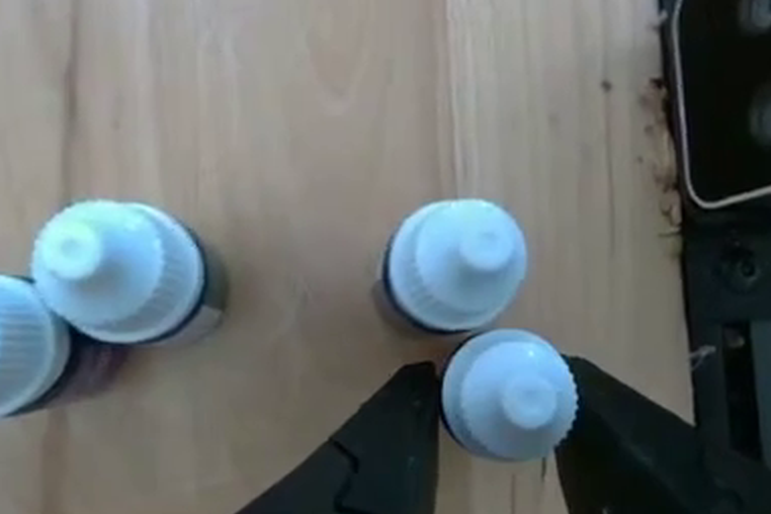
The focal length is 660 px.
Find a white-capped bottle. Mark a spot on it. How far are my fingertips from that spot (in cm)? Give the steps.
Where the fingertips would meet: at (488, 377), depth ≈ 11.0 cm
White-capped bottle: at (128, 276), depth ≈ 7.2 cm
Forward = object depth - fingertip depth = 7.2 - 11.0 = -3.8 cm
Right of the fingertips ≈ -4.3 cm
Down from the fingertips ≈ -1.8 cm
Straight-line distance = √(forward² + right² + down²) = √((-3.8)² + (-4.3)² + (-1.8)²) = 6.0 cm
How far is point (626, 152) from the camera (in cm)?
12.8
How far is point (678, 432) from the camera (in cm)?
7.7
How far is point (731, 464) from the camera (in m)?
0.068
